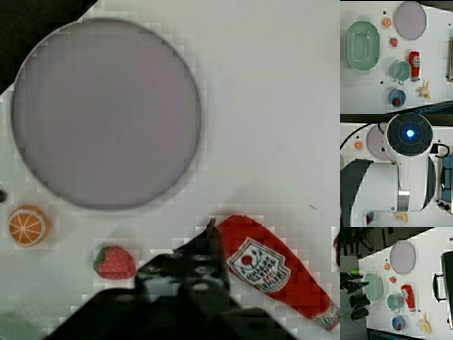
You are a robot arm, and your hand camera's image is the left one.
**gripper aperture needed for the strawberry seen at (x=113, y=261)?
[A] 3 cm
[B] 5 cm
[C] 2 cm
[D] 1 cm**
[B]

